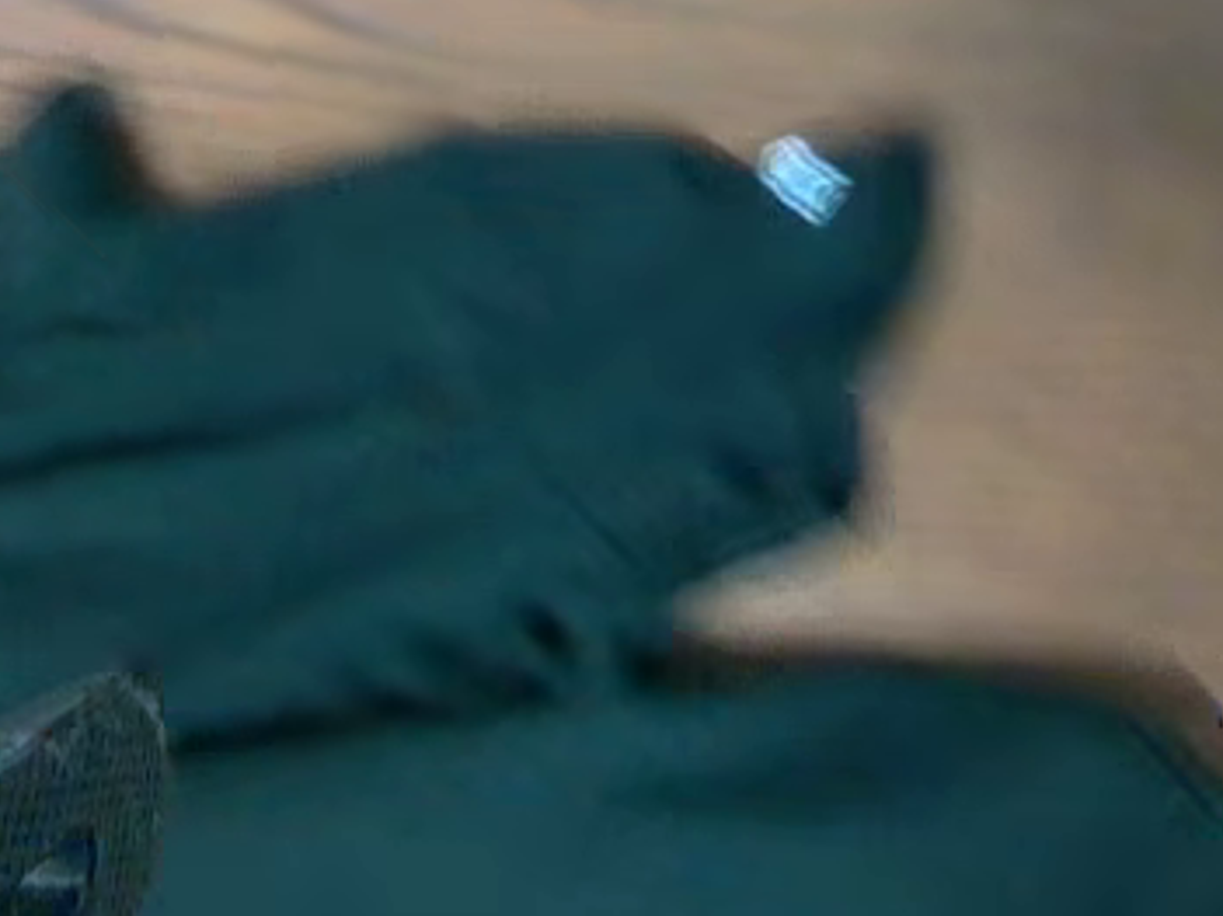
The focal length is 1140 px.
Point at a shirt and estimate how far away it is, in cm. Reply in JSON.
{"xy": [308, 461], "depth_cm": 35.7}
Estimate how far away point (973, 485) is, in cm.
32.3
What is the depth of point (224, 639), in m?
0.35
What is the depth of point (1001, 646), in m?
0.31
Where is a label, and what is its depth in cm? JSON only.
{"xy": [799, 182], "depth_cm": 34.6}
